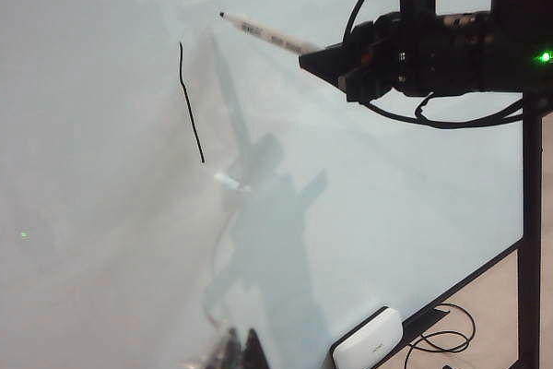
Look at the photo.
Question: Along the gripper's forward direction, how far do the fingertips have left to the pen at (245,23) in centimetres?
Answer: 42 cm.

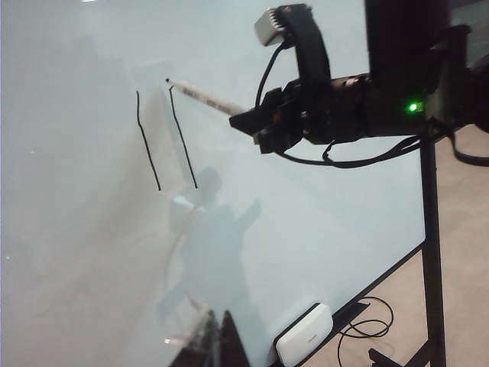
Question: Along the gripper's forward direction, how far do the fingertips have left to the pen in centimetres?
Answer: 33 cm.

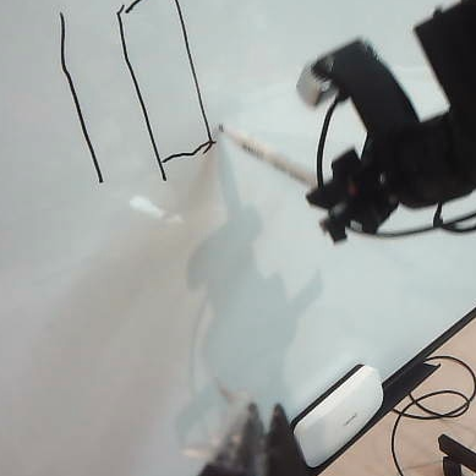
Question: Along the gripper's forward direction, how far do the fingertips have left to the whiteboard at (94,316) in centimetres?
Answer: 29 cm.

